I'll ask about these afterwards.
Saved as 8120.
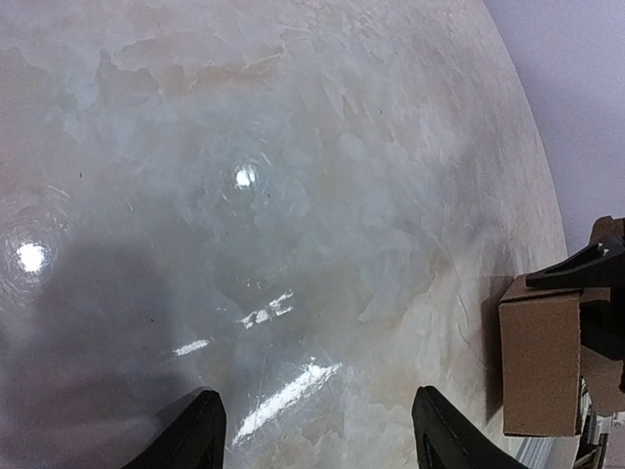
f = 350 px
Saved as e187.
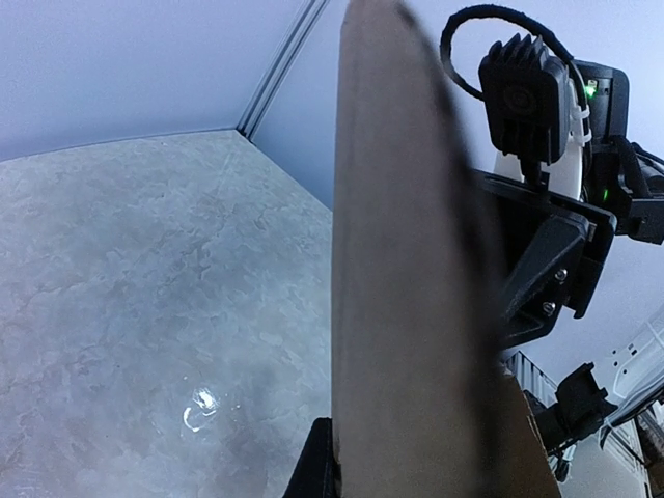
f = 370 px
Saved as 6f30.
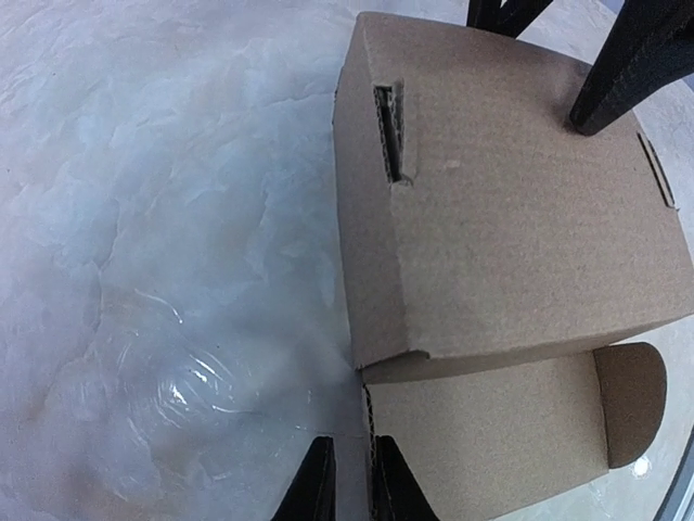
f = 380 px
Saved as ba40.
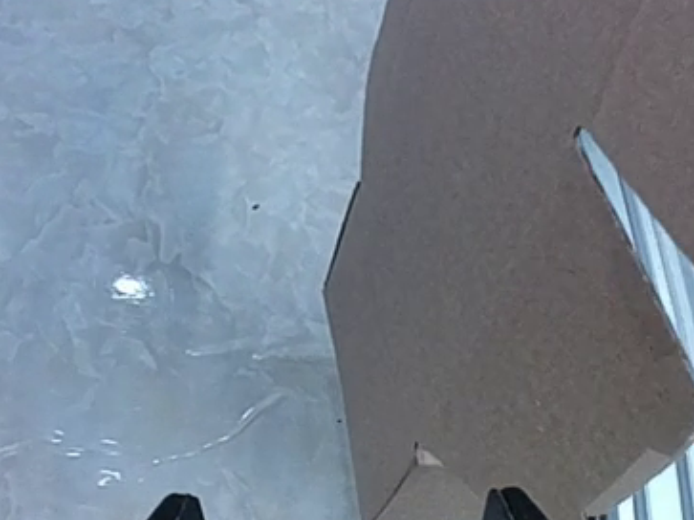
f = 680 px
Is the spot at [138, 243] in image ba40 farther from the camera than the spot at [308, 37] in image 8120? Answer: yes
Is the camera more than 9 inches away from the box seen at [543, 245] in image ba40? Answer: no
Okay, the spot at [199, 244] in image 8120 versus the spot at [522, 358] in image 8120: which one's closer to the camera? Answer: spot at [199, 244] in image 8120
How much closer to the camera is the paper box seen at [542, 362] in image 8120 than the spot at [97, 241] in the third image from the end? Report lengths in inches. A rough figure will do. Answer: 5
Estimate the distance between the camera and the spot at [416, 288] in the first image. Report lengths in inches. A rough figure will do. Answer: 7
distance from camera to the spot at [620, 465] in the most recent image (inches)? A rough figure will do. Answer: 4
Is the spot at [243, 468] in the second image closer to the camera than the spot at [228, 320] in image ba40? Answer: yes
